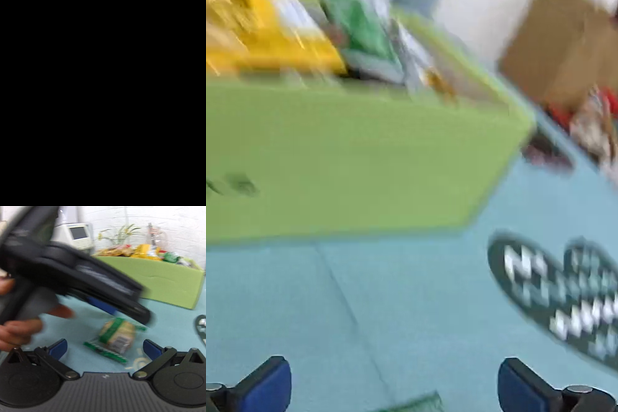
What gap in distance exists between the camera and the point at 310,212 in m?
0.230

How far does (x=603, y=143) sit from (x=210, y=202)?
80.2 cm

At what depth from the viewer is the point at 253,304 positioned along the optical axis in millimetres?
200

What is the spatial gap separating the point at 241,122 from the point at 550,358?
211 millimetres

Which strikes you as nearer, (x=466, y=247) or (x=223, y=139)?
(x=223, y=139)

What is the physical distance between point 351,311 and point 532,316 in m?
0.121

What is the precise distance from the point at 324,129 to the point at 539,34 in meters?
0.819

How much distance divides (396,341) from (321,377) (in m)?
0.046

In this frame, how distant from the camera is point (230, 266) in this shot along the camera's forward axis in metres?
0.211

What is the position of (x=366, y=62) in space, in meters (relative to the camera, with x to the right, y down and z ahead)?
(-0.026, -0.085, 0.262)

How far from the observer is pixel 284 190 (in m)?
0.213

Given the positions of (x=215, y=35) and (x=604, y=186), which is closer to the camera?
(x=215, y=35)

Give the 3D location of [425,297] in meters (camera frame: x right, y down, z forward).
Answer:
(0.007, 0.050, 0.251)

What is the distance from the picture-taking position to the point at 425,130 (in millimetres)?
226

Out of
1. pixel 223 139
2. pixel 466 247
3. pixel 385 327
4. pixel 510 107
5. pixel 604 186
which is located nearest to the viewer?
pixel 223 139

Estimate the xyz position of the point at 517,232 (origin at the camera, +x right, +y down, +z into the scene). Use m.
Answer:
(0.080, 0.019, 0.346)

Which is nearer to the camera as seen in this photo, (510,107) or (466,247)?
(510,107)

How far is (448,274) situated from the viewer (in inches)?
10.82

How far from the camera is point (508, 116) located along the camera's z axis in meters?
0.250

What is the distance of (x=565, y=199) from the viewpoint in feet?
1.427

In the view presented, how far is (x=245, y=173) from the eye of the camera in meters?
0.195

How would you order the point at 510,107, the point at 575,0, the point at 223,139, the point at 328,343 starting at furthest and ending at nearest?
the point at 575,0 → the point at 510,107 → the point at 328,343 → the point at 223,139

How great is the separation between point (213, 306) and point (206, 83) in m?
0.097
